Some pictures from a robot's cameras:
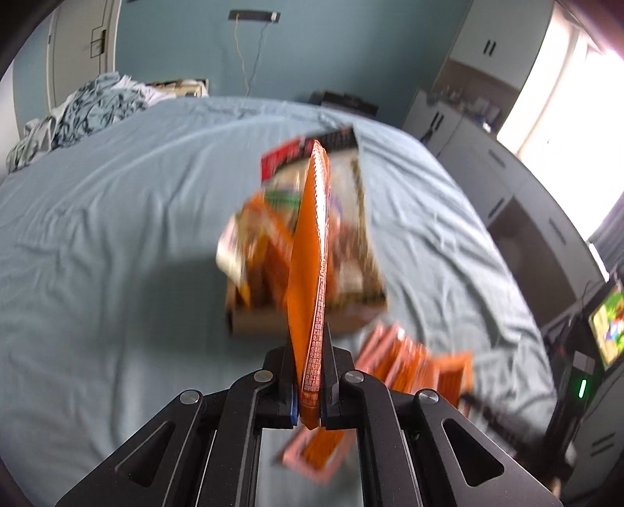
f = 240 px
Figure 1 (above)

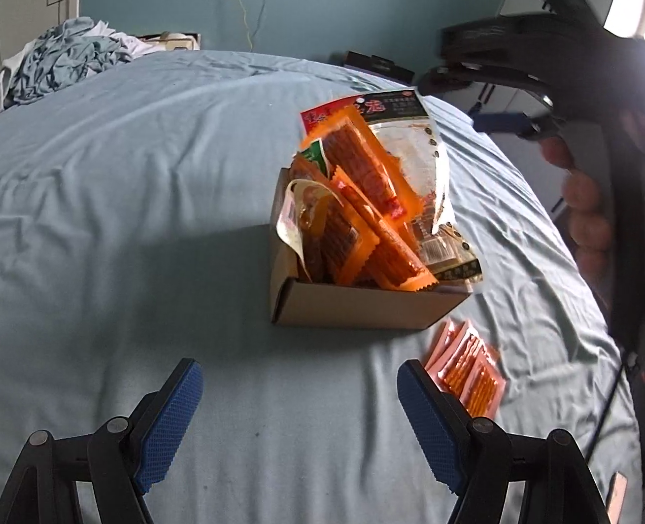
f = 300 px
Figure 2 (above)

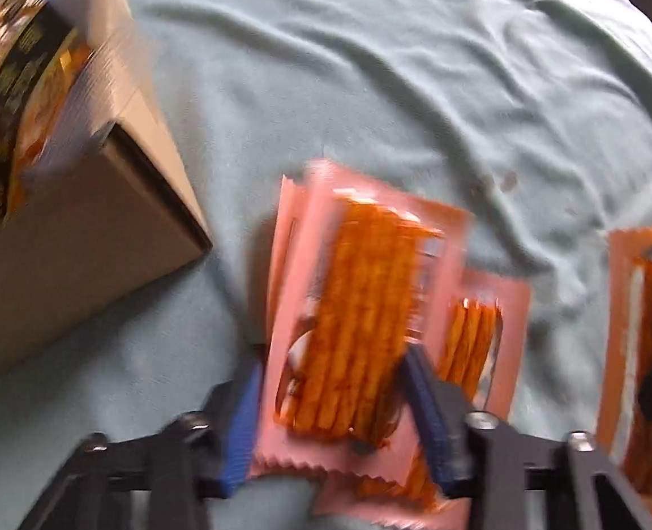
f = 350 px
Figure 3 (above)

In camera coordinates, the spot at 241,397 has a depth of 89 mm.
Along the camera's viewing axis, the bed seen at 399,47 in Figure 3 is 162 mm out.
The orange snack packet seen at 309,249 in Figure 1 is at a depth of 84 mm.
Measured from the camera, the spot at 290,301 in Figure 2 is 232 mm away.
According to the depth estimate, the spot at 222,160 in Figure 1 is 461 mm from the camera.
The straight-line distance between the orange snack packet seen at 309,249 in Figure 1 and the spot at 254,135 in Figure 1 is 606 mm.
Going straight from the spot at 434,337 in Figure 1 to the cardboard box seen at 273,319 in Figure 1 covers 270 mm.
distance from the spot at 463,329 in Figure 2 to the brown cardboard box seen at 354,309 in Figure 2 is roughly 159 mm
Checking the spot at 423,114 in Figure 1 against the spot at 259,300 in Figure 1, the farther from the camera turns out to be the spot at 423,114 in Figure 1.
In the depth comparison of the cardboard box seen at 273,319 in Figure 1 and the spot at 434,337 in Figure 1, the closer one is the cardboard box seen at 273,319 in Figure 1.
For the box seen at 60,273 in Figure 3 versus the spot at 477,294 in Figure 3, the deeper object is the spot at 477,294 in Figure 3.
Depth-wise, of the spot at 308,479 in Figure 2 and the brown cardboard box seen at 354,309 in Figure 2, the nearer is the spot at 308,479 in Figure 2.
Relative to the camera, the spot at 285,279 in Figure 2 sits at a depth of 218 mm.
